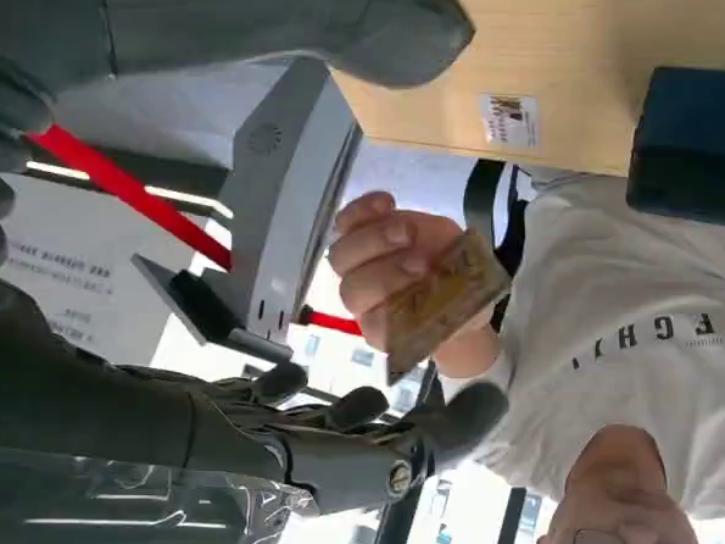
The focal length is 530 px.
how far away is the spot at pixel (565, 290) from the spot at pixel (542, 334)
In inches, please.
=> Just about 2.9 in.
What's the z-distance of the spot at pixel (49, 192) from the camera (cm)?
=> It's about 341.7 cm away.
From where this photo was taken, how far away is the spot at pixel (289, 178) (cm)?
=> It's about 133.4 cm away.
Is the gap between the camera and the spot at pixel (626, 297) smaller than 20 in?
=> no
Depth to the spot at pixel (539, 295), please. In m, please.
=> Roughly 0.825 m.
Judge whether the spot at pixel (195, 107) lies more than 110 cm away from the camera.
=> yes
